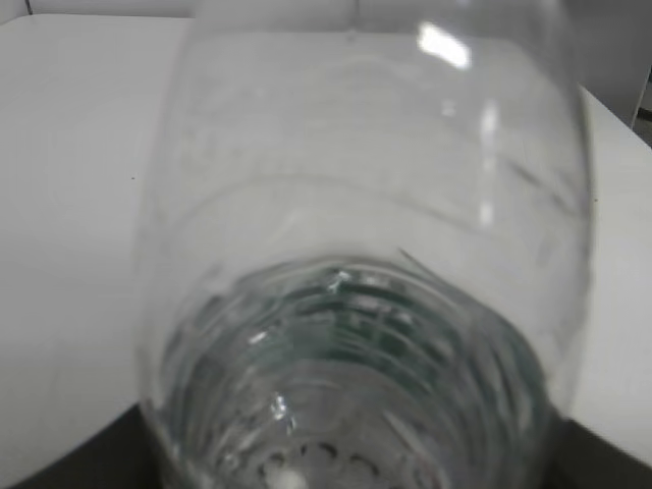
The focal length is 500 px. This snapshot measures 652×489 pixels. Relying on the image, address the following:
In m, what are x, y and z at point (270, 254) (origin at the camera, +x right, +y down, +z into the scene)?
(-0.027, 0.013, 0.248)

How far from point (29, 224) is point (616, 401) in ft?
0.916

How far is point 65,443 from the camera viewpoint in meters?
0.165

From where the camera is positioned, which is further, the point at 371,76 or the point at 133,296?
the point at 371,76

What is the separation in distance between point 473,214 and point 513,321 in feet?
0.262

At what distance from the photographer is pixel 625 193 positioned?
306mm

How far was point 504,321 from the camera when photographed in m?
0.218

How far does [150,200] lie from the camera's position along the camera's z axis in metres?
0.284

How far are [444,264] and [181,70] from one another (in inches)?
12.02

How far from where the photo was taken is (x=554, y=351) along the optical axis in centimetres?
20.5

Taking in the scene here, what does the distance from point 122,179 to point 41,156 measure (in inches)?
2.56

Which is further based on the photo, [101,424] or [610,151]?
[610,151]

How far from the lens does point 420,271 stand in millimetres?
242

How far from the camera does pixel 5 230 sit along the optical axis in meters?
0.257

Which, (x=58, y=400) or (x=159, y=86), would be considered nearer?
(x=58, y=400)

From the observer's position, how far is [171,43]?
52.1cm

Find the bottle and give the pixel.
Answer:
(367, 307)

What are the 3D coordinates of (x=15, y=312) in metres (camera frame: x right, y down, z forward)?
(-0.130, 0.035, 0.212)
